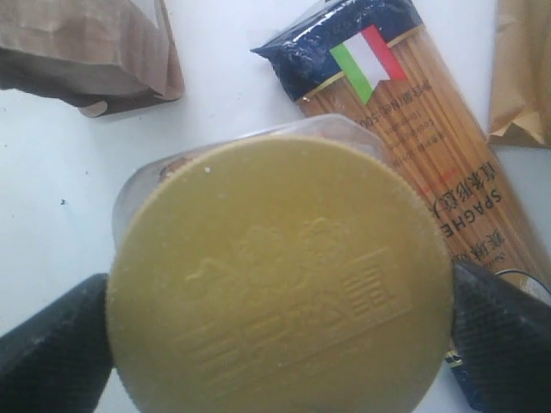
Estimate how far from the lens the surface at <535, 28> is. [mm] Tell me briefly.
229 mm.

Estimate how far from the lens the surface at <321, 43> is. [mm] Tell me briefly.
239 mm.

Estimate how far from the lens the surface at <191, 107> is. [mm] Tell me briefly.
265 mm.

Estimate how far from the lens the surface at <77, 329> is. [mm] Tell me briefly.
99 mm.

